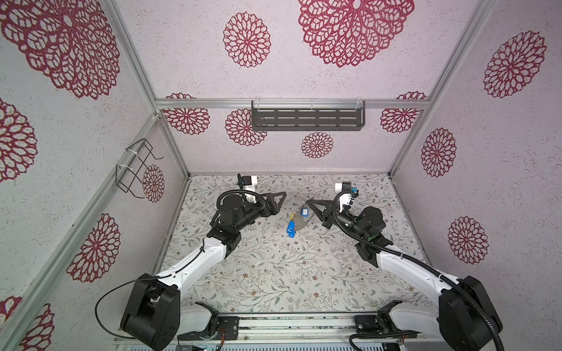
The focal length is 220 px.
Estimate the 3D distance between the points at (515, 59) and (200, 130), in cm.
115.7
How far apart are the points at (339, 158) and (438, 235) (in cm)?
58.3
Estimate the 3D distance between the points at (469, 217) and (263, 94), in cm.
92.4
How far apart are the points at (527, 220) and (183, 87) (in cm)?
124.0
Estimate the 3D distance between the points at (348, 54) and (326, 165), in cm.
56.7
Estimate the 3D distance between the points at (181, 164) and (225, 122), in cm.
37.1
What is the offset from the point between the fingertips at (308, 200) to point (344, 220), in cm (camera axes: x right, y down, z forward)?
10.1, 5.7, -5.6
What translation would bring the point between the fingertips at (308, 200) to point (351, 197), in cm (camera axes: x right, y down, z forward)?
12.5, -1.1, -5.7
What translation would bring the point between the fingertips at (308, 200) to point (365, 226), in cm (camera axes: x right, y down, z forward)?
14.3, 6.9, -11.1
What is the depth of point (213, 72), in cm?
86.5
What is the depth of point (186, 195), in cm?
115.1
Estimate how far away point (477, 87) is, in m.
0.746
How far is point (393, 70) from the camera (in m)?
0.864
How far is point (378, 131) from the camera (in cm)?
108.3
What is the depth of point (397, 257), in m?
0.555
